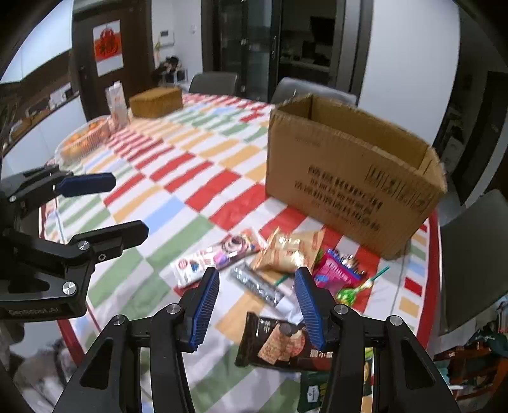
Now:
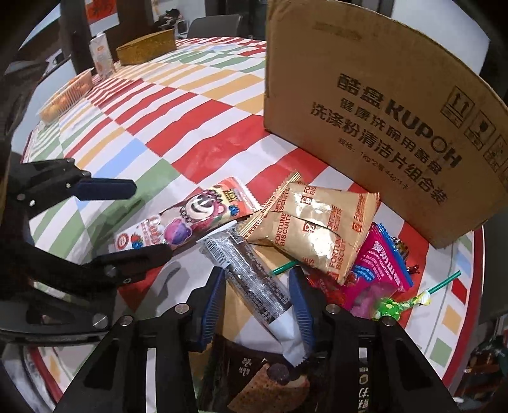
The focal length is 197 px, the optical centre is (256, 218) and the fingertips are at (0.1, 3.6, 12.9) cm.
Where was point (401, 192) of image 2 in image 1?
[352, 228]
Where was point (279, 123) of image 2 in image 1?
[276, 191]
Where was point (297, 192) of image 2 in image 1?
[281, 236]
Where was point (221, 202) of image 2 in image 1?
[245, 241]
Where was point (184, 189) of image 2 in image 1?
[220, 234]
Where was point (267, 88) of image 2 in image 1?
[267, 168]
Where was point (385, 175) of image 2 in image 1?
[341, 219]
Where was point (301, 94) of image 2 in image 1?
[289, 176]
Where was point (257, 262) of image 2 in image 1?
[264, 279]
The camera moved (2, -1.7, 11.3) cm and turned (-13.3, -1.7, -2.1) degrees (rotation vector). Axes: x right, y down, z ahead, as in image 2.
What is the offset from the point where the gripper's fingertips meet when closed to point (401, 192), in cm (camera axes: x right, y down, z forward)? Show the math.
Match in image 1: (352, 228)
Lens distortion: too large to triangulate
Estimated depth ≈ 13.4 cm
Right of the camera ≈ 12.4 cm
Down from the camera ≈ -2.3 cm
Offset = (right, down, depth) - fingertips = (12.4, -2.3, 13.4) - (0.1, 3.6, 12.9) = (12.3, -5.9, 0.5) cm
Would closing now pinch that exact spot? no
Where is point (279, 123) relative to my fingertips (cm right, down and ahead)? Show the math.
Match in image 1: (276, 191)
Lens distortion: too large to triangulate
Estimated depth ≈ 17.7 cm
Right of the camera ≈ 2.3 cm
Down from the camera ≈ -9.5 cm
Offset = (right, down, depth) - fingertips = (2.3, -9.5, 17.7) - (0.1, 3.6, 12.9) = (2.2, -13.1, 4.8) cm
Would closing now pinch that exact spot? no
